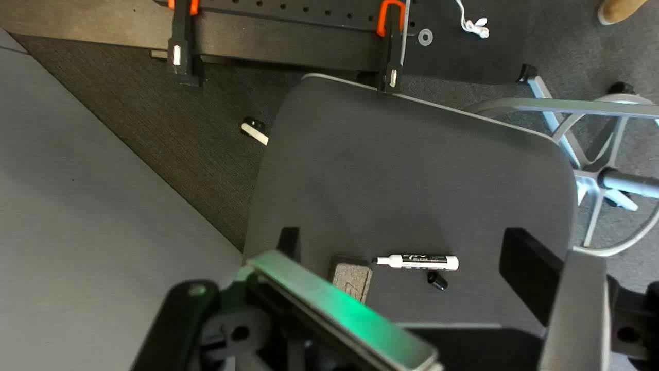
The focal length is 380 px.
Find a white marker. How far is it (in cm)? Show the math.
Location: (408, 260)
Opposite edges: (373, 259), (458, 263)
Size in pixels = √((458 − 373)² + (263 − 259)²) = 85 px
Physical size ≈ 12.0 cm
Distance = focal length × physical size ÷ size in pixels = 380 × 12.0 ÷ 85 = 53.6 cm
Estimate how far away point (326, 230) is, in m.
0.490
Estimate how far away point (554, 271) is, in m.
0.126
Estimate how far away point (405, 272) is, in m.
0.520
